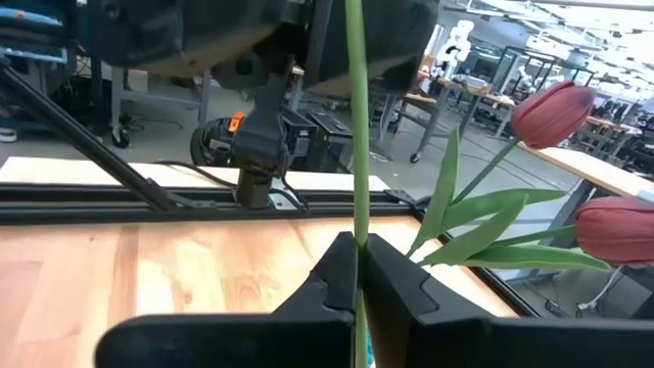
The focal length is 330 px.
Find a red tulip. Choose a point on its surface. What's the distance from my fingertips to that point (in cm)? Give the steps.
Where the fingertips would meet: at (360, 241), depth ≈ 10.9 cm
Red tulip: at (553, 112), depth ≈ 20.6 cm
Forward = object depth - fingertip depth = 20.6 - 10.9 = 9.7 cm
Right of the fingertips ≈ 13.1 cm
Down from the fingertips ≈ -6.4 cm
Distance = √(forward² + right² + down²) = √(9.7² + 13.1² + (-6.4)²) = 17.5 cm
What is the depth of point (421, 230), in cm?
27.0
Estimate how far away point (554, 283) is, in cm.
231.8
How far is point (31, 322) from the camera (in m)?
0.31
